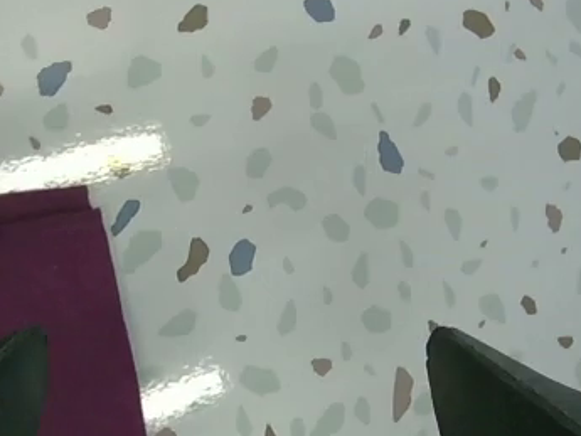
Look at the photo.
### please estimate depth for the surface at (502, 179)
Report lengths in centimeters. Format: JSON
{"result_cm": 35.8}

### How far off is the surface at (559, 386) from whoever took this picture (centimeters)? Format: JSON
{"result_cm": 10.8}

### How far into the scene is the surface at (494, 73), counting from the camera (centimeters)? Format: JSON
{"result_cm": 35.3}

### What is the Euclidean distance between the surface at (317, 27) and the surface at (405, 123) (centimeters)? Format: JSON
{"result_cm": 6.3}

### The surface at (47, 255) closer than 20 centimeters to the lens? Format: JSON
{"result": false}

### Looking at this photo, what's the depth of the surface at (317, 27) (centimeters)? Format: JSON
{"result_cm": 30.0}

